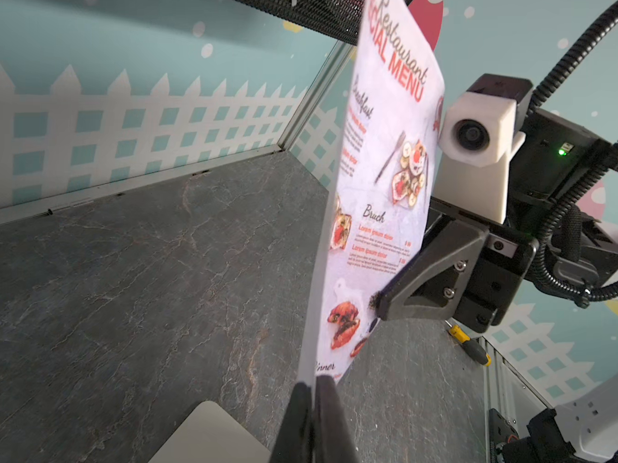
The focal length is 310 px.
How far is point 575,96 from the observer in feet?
1.94

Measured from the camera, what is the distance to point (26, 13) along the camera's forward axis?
26.7 cm

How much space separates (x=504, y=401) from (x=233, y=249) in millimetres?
671

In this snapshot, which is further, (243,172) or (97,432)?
(243,172)

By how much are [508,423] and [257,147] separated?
80.0 cm

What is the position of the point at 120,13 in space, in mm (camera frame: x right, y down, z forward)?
(-201, -218, 326)

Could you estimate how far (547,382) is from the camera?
0.79 m

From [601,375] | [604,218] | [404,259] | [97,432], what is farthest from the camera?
[601,375]

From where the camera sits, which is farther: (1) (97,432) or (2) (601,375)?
(2) (601,375)

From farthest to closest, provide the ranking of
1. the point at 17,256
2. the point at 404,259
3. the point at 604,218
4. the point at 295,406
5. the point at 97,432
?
the point at 604,218
the point at 17,256
the point at 97,432
the point at 404,259
the point at 295,406

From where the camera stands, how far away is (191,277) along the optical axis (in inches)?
17.22

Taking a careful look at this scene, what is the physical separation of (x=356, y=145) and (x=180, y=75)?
0.43 m

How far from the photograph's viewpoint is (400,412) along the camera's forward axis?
506mm

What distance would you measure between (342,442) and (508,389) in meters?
0.86

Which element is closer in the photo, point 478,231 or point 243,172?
point 478,231

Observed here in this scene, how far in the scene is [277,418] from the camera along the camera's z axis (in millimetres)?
385

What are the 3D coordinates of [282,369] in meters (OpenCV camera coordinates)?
(-0.037, 0.178, 0.431)

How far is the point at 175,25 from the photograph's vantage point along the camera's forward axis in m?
0.39

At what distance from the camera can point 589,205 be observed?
0.64 metres

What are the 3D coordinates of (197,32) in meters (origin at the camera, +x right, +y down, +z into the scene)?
(-0.152, -0.255, 0.418)

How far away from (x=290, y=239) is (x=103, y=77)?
377mm

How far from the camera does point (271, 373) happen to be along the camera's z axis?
41.8 cm

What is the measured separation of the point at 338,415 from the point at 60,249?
1.336 ft
